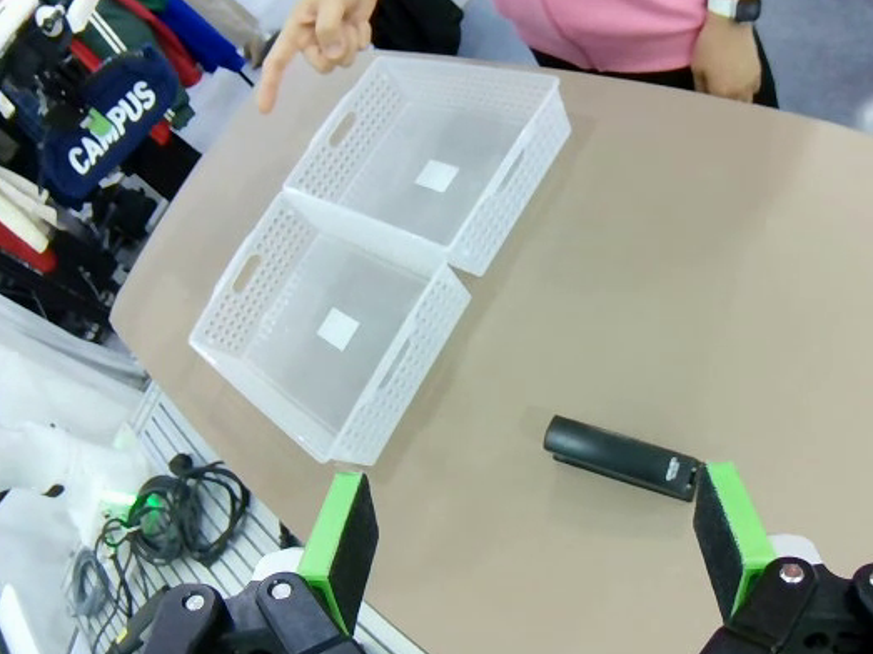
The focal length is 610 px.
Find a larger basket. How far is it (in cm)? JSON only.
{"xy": [401, 384], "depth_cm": 54.3}
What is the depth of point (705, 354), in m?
0.477
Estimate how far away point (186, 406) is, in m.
0.706
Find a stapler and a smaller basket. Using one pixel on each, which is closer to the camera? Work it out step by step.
Stapler: pixel (616, 457), depth ≈ 42.8 cm
Smaller basket: pixel (491, 216), depth ≈ 56.7 cm
Depths: 42.8 < 56.7
Closer to the camera: stapler
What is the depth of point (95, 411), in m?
1.708
